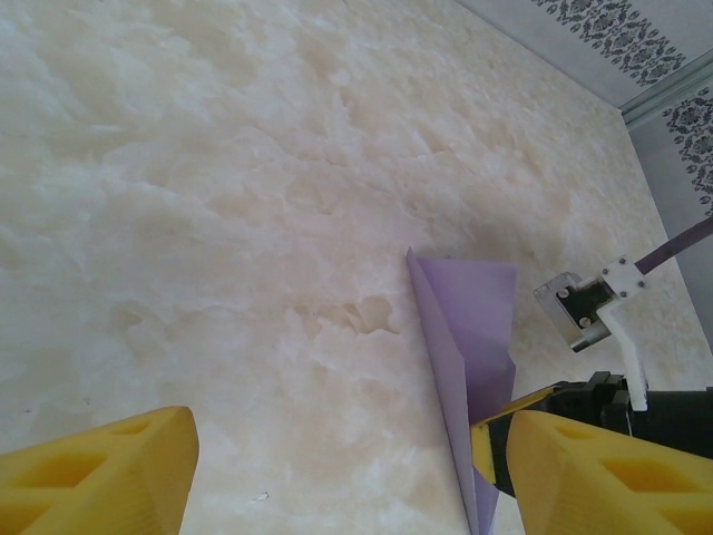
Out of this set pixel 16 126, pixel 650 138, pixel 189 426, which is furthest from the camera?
pixel 650 138

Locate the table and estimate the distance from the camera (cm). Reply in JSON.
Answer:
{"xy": [224, 167], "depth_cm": 27.2}

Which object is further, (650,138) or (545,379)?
(650,138)

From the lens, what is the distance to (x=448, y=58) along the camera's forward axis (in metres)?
0.483

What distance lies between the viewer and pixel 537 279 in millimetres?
423

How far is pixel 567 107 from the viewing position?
24.83 inches

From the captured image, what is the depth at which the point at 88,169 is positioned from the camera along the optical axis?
0.226 m

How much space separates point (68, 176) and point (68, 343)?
86 millimetres

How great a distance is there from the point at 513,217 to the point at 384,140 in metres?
0.162

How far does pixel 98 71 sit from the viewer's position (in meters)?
0.248

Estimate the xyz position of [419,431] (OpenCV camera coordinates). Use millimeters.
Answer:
(45, 104, 283)

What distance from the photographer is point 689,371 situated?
54.2 cm

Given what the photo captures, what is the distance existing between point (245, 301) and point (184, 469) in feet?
0.538

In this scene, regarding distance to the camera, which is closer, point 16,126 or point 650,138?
point 16,126

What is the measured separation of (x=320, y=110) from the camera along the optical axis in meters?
0.338

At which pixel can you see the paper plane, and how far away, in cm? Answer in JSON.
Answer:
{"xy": [474, 323], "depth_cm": 34.6}

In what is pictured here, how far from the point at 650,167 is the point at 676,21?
234 millimetres

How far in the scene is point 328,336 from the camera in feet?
0.887

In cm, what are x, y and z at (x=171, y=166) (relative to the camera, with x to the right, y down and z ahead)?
(-10.3, -6.0, 25.2)
